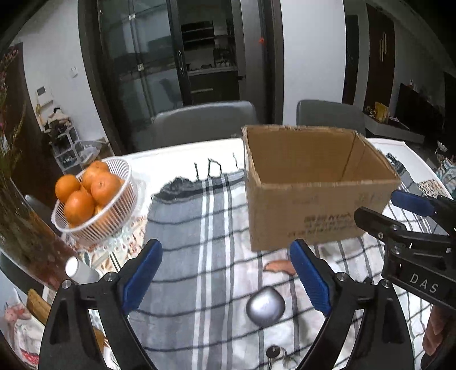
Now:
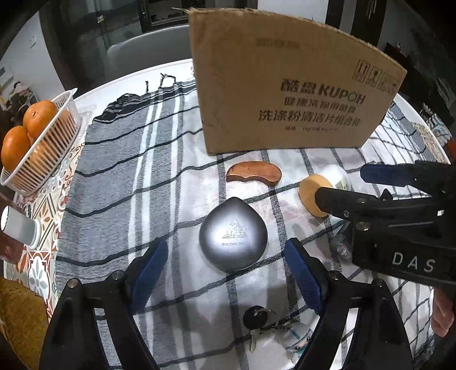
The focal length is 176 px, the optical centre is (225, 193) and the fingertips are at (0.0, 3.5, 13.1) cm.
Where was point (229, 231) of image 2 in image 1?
[263, 304]
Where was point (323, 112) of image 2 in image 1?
[331, 226]
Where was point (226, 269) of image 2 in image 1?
[259, 325]
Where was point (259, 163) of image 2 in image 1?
[285, 261]
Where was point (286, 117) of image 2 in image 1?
[305, 233]
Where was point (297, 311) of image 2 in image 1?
[298, 349]
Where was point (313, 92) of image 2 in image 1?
[325, 219]
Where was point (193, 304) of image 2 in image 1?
[237, 343]
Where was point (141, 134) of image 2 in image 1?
[199, 225]
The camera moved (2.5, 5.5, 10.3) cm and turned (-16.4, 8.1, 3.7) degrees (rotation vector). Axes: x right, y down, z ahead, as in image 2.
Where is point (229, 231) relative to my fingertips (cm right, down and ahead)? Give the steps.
Same point in image 1: (263, 304)
Lens distortion: too large to triangulate
Depth ≈ 12.9 cm
Right of the camera = (x − centre x) × depth / focal length = (229 − 225) × 12.9 / 176 = 0.3 cm
Down from the camera = (y − centre y) × depth / focal length = (231 − 193) × 12.9 / 176 = 2.8 cm
From the fingertips = (right, down, depth) − fingertips = (0.3, 2.8, 12.9) − (0.0, 3.5, 13.1) = (0.3, -0.7, -0.2) cm
Between the fingers? yes
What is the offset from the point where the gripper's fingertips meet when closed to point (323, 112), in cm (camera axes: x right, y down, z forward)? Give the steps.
Same point in image 1: (331, 226)
Lens distortion: too large to triangulate
Depth ≈ 14.3 cm
Right of the camera ≈ 9.9 cm
Down from the camera ≈ -8.2 cm
From the fingertips = (right, down, depth) − fingertips = (9.9, -8.2, 14.3) − (0.0, 3.5, 13.1) = (9.9, -11.7, 1.2) cm
Between the fingers? no
